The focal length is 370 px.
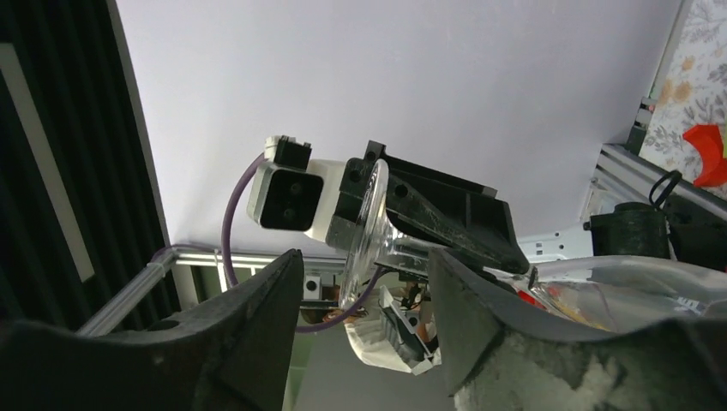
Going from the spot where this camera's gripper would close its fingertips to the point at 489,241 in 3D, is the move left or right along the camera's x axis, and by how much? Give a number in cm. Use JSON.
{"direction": "right", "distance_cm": 6.1}

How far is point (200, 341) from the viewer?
0.062 m

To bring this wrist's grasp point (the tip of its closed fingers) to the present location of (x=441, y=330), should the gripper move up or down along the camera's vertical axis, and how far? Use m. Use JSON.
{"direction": "down", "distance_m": 0.022}

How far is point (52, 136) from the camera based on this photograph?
168.6 cm

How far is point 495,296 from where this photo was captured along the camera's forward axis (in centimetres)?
9.1

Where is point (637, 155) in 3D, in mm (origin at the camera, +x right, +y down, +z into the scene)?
(460, -93, 625)

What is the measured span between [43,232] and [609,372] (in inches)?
89.59

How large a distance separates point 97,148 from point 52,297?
0.782 metres

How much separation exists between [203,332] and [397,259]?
0.150m

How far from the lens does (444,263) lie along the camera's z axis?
4.79 inches

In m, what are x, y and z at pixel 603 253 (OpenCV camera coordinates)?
(0.275, 0.052, 0.428)

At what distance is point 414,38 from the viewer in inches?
25.48

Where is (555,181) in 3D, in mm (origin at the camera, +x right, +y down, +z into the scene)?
(381, -58, 743)

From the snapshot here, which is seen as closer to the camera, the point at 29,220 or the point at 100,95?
the point at 29,220

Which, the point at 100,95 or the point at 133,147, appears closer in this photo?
the point at 100,95

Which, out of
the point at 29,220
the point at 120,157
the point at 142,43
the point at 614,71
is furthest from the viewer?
the point at 120,157

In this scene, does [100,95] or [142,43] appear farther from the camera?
[100,95]

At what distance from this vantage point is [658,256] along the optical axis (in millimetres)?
400

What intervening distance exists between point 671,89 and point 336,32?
53.0cm

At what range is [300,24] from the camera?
652 mm

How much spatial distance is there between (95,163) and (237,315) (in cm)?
241.8

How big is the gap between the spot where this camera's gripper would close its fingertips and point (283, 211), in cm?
11.6

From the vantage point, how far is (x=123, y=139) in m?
2.125

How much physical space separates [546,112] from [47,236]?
213.5 centimetres

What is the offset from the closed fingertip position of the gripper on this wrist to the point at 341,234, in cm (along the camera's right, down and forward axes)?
(-1.5, -0.3, 8.3)

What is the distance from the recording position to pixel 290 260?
0.127 m

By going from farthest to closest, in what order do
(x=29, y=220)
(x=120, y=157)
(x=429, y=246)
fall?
(x=120, y=157) → (x=29, y=220) → (x=429, y=246)
